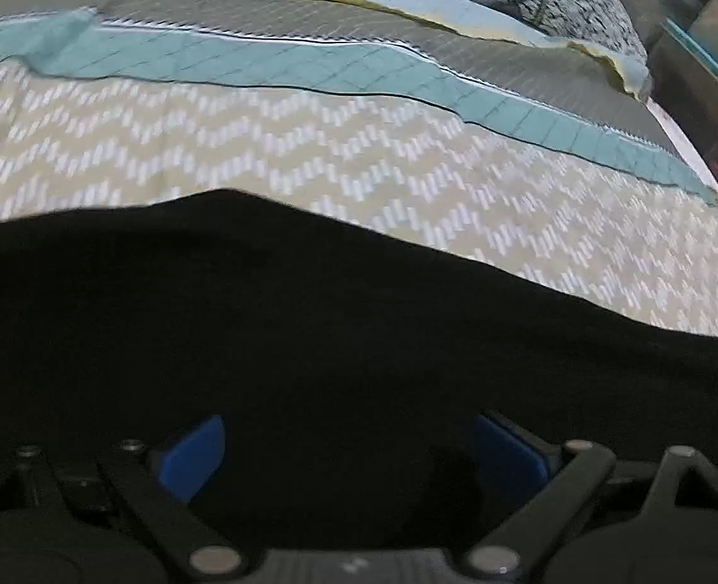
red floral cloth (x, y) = no red floral cloth visible
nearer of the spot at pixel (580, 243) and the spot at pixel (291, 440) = the spot at pixel (291, 440)
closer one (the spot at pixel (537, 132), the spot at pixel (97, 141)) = the spot at pixel (97, 141)
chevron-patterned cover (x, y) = (215, 152)
